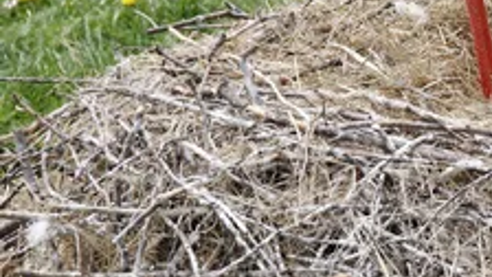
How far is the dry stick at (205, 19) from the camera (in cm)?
491.0
